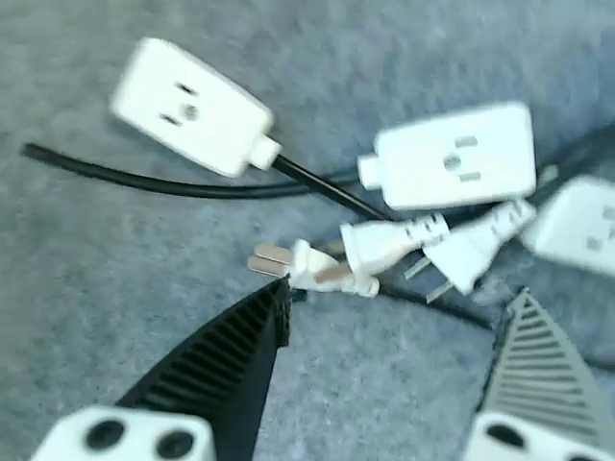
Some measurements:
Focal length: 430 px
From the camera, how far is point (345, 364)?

I'd say 0.21 metres.

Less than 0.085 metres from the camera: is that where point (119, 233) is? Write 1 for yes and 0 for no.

0

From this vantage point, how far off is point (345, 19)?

0.17 metres, roughly.

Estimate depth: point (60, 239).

Its depth is about 0.22 metres.

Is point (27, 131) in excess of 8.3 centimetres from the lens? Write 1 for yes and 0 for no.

1

